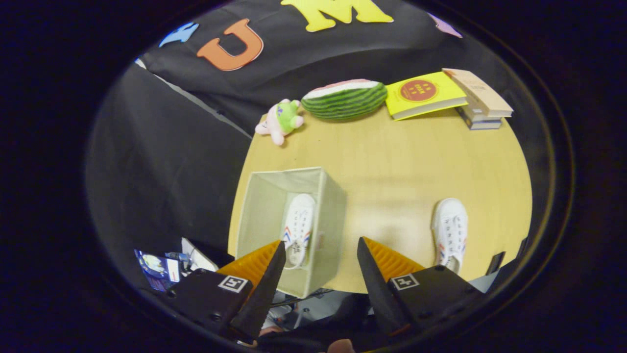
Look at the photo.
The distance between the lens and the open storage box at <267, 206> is 15 inches.
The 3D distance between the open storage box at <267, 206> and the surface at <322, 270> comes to 9 inches.
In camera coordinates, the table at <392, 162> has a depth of 15 inches.
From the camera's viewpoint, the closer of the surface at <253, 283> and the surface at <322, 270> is the surface at <253, 283>.
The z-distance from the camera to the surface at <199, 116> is 25 inches.
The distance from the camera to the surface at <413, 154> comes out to 15 inches.
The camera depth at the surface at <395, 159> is 15 inches.
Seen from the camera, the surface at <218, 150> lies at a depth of 33 inches.
